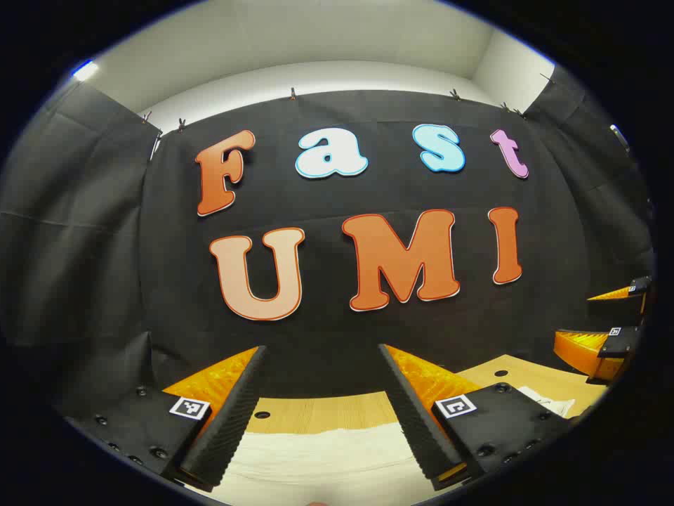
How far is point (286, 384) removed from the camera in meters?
0.64

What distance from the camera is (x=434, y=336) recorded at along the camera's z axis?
63.5cm

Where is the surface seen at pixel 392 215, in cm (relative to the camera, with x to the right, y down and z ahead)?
(16.5, -12.7, 64.8)

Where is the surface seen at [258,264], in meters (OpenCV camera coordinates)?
(-0.242, 0.040, 0.657)

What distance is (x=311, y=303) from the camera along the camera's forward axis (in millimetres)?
657

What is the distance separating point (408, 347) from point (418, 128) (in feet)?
2.84

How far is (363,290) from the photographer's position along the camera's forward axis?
63.6 cm

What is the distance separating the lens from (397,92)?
0.69 m

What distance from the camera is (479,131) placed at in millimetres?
650

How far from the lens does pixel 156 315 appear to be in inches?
23.97

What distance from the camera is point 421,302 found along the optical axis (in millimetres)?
650

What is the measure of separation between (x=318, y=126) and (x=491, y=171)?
2.247 feet

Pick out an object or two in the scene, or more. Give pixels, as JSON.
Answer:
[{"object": "table", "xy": [328, 412]}]

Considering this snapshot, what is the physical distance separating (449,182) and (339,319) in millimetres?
632

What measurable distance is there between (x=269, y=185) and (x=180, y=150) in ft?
1.58
